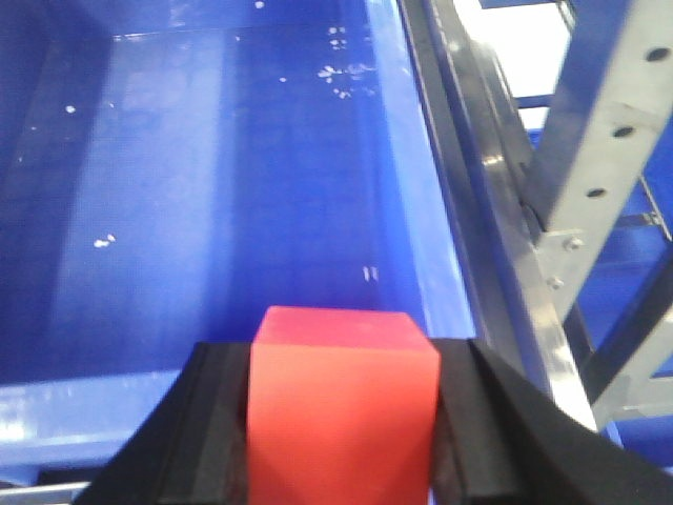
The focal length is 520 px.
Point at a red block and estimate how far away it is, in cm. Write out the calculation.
Position in the image: (342, 405)
Edge pixels: (248, 405), (434, 413)
Size in pixels = √((434 - 248)² + (413 - 405)²) = 186 px
Real size ≈ 3.3 cm
Distance = focal length × real size / size in pixels = 520 × 3.3 / 186 = 9.2 cm
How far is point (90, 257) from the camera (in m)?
0.415
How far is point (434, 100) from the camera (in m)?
0.507
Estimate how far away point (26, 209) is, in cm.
44.3
